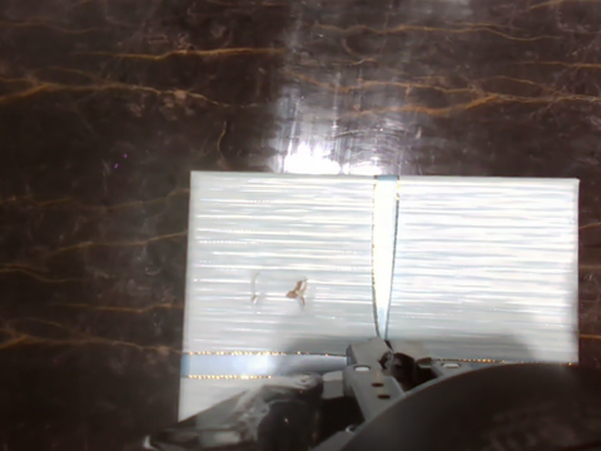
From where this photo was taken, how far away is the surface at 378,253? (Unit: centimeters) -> 28.6 cm
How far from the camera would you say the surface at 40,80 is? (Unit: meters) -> 0.335 m
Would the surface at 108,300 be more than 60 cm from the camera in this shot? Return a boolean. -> false
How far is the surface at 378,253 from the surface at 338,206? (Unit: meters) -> 0.032 m
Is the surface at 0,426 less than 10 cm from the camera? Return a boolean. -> false
